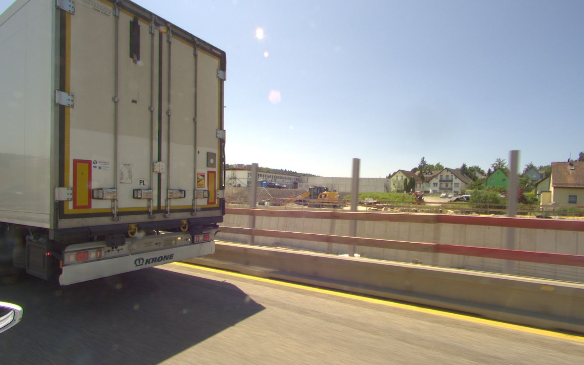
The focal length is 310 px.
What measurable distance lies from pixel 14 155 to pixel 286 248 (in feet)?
111

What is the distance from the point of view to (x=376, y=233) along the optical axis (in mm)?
32342

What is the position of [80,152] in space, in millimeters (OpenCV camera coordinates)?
(-2211, -299, 3217)

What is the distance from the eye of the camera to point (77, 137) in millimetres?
3173

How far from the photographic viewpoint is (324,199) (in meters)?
40.3

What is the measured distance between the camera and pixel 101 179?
3.37 m

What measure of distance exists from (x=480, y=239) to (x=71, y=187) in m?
31.3

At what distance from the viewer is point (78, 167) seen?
10.5ft

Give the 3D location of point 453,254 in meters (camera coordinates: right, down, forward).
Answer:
(14.93, 6.47, 28.16)

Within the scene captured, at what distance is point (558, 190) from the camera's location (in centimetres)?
5041

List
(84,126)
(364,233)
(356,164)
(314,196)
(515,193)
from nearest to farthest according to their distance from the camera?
(84,126), (515,193), (356,164), (364,233), (314,196)

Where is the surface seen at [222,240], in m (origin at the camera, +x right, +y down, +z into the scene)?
(-1.19, 0.96, 5.21)

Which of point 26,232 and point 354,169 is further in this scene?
point 354,169

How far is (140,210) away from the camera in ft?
12.3

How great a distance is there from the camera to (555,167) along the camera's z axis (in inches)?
2102

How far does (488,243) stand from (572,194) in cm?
3603

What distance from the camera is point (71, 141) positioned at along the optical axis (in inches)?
124

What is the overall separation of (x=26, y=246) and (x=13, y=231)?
0.97ft

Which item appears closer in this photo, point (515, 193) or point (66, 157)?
point (66, 157)

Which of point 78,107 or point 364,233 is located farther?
point 364,233

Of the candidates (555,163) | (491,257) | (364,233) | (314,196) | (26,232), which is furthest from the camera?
(555,163)

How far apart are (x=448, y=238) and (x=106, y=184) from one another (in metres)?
30.8

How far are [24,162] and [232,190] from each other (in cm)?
277
